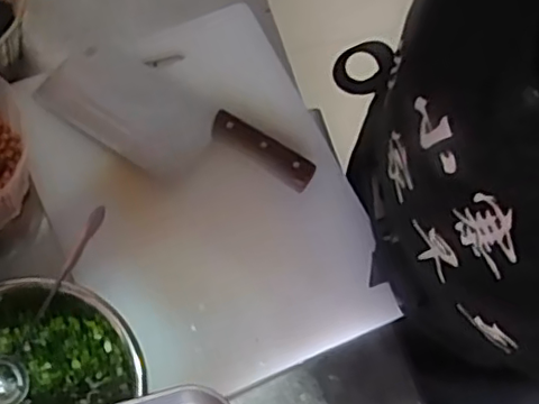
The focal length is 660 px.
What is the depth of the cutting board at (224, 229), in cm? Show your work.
Edge pixels: (127, 42), (276, 373)
Physical span ~ 37.2 cm
Apparent span = sqrt((276 - 127)**2 + (373 - 42)**2) = 363 px
Distance from the camera = focal length * physical span / apparent span = 660 * 37.2 / 363 = 67.6 cm
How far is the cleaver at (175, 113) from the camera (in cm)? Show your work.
Edge pixels: (73, 54), (300, 192)
Physical span ~ 27.4 cm
Apparent span = sqrt((300 - 73)**2 + (192 - 54)**2) = 266 px
Distance from the camera = focal length * physical span / apparent span = 660 * 27.4 / 266 = 68.0 cm
